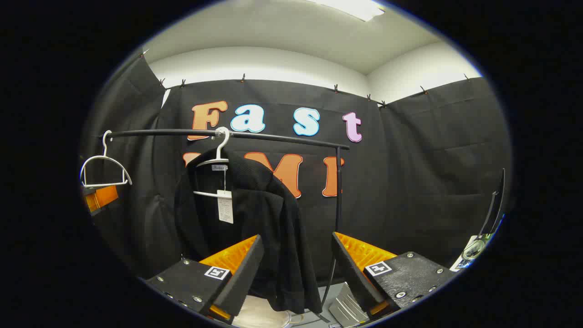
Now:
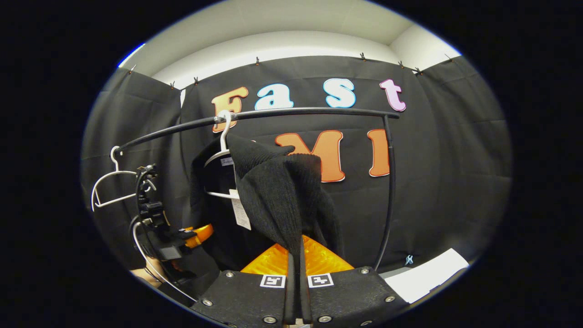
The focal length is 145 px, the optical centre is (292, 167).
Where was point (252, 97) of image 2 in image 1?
[230, 113]
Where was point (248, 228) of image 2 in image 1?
[230, 222]
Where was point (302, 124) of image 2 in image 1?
[270, 146]
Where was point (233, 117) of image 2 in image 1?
[230, 135]
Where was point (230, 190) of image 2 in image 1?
[218, 191]
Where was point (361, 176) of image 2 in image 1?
[315, 196]
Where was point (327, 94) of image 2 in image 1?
[295, 122]
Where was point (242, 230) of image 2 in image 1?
[219, 226]
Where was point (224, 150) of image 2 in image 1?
[218, 159]
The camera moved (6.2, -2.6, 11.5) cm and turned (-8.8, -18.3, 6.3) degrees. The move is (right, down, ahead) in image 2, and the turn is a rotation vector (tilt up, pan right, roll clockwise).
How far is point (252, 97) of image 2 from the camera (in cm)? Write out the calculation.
In image 1: (230, 113)
Lens distortion: too large to triangulate
Estimated depth ≈ 86.9 cm
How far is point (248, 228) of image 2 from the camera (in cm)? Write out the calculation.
In image 1: (230, 222)
Lens distortion: too large to triangulate
Estimated depth ≈ 28.3 cm
